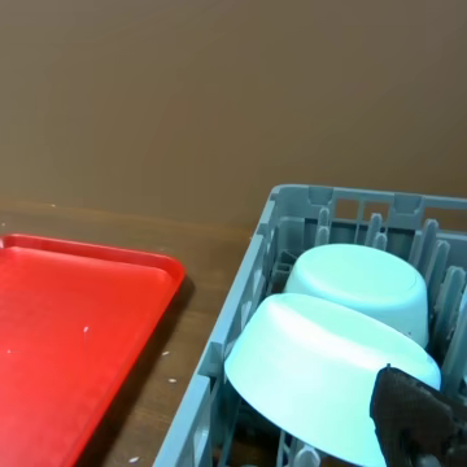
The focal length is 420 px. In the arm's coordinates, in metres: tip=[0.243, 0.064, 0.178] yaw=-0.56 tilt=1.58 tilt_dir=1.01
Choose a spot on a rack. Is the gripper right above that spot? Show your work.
Rack: at (208, 359)
Spot straight below the gripper: below the image
Gap right in the image ~ 0.019 m
Gap up in the image ~ 0.119 m
Image right, in the arm's axes = (cos(yaw), sin(yaw)) = (cos(-0.56), sin(-0.56)) = (0.847, -0.531)
Image up, in the arm's axes = (-sin(yaw), cos(yaw)) = (0.531, 0.847)
Move = gap right * image right + gap up * image up = 0.019 * (0.847, -0.531) + 0.119 * (0.531, 0.847) = (0.079, 0.091) m
Goal = tip + move = (0.243, 0.064) + (0.079, 0.091) = (0.322, 0.155) m
Distance to move = sqrt(0.079**2 + 0.091**2) = 0.121 m
Lined up (within 0.02 m)? 0.121 >= 0.02, so no
